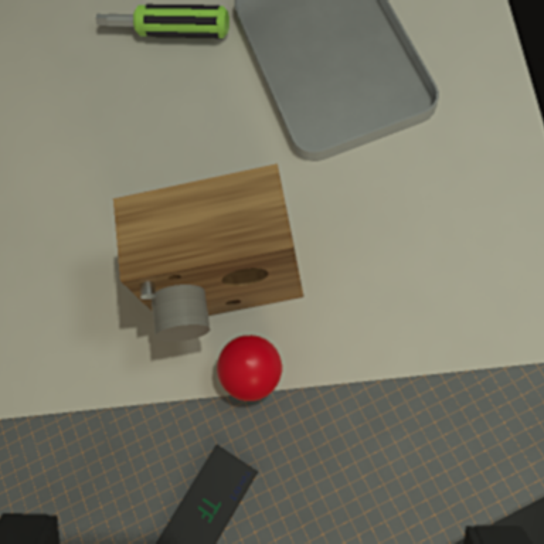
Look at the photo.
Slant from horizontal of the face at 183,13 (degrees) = 9
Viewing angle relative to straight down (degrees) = 21
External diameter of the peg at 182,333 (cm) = 3
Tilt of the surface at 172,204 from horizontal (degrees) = 0
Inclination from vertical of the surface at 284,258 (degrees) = 0
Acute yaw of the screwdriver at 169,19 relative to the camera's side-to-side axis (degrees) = 8
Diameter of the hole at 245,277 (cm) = 3
